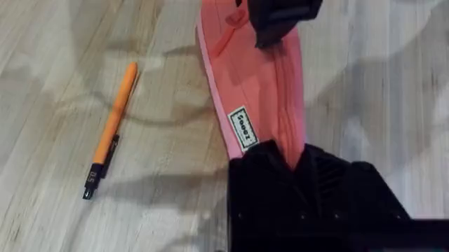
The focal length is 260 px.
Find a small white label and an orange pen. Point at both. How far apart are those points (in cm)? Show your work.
Small white label: at (239, 118), depth ≈ 22.7 cm
Orange pen: at (109, 136), depth ≈ 24.7 cm
Difference across the image ≈ 12.5 cm
Depth difference = 24.7 − 22.7 = 2.0 cm
Straight-line distance = √(difference across the image² + depth difference²) = √(12.5² + 2.0²) = 12.7 cm
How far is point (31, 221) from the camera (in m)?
0.23
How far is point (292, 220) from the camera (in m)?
0.10
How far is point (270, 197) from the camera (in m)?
0.12
